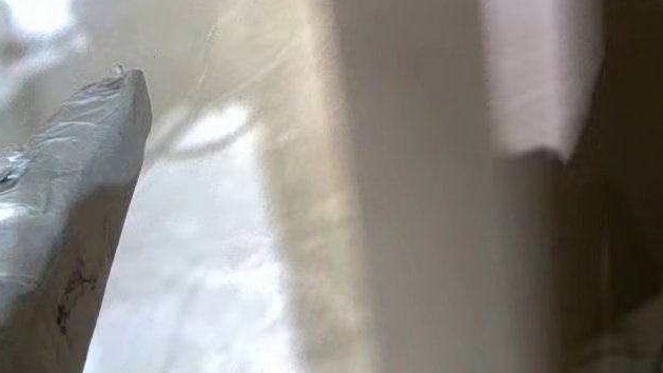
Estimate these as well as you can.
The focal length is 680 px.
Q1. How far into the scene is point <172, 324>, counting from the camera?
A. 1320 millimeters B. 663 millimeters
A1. B

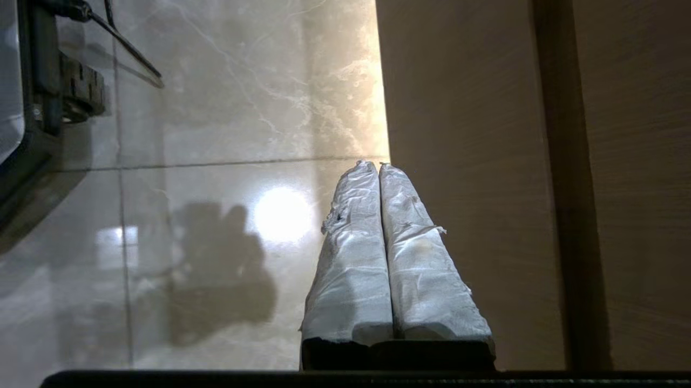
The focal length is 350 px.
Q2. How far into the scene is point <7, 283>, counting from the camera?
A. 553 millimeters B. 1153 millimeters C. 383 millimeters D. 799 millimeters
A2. A

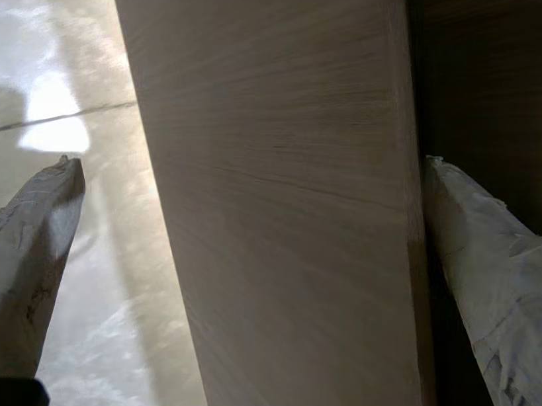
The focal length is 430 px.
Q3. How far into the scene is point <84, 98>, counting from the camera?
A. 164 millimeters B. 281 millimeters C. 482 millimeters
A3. C

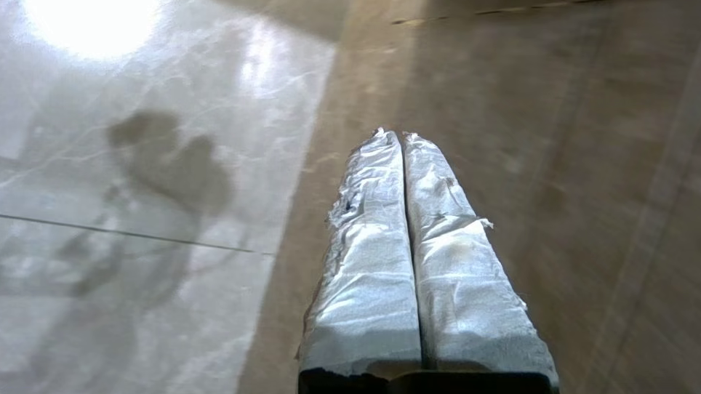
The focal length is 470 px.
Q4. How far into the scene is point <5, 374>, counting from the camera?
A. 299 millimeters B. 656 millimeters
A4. B

